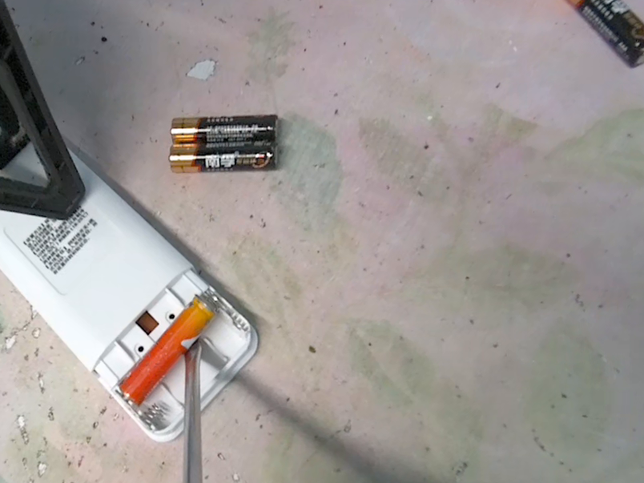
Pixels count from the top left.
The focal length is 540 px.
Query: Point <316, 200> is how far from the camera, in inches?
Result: 9.0 in.
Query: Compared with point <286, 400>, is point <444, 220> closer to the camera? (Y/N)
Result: N.
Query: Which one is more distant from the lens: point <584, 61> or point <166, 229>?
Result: Point <584, 61>.
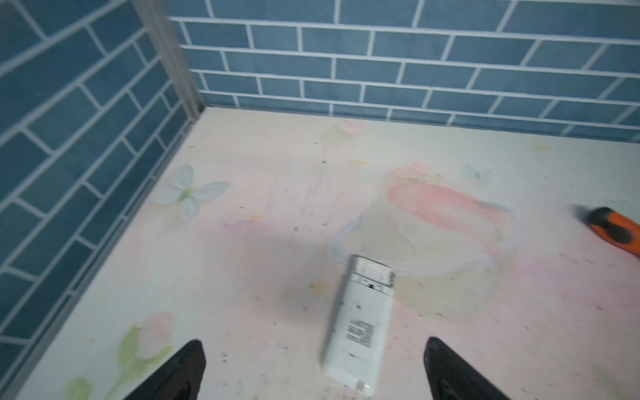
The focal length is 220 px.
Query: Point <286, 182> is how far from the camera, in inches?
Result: 14.8 in.
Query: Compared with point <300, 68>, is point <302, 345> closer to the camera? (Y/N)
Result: Y.
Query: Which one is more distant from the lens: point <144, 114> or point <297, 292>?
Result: Point <144, 114>.
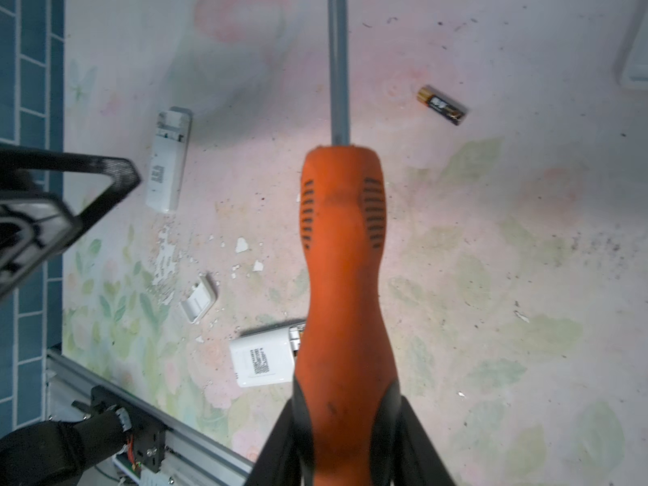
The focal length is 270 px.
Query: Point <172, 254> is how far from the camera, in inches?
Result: 16.3 in.
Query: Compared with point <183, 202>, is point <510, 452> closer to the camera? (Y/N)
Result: Y.
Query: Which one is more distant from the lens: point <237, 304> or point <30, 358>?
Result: Point <30, 358>.
